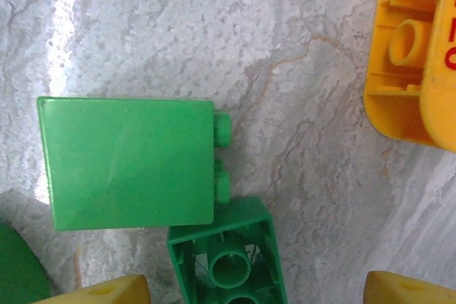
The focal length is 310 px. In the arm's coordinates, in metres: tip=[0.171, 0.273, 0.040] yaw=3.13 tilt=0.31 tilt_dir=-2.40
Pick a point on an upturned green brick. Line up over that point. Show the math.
Upturned green brick: pixel (232, 288)
Going straight down, the gripper lands at: (253, 277)
Error right in the picture ~ -0.006 m
Error up in the picture ~ -0.005 m
Picture right, in the arm's axes = (cos(yaw), sin(yaw)) = (cos(3.13), sin(3.13)) = (-1.000, 0.012)
Picture up, in the arm's axes = (-sin(yaw), cos(yaw)) = (-0.012, -1.000)
Move = error right * picture right + error up * picture up = -0.006 * (-1.000, 0.012) + (-0.005) * (-0.012, -1.000) = (0.006, 0.005) m
Target = tip + move = (0.171, 0.273) + (0.006, 0.005) = (0.177, 0.278) m
Length of the move = sqrt(0.006**2 + 0.005**2) = 0.008 m
Lined up already (within 0.02 m)? 0.008 < 0.02, so yes
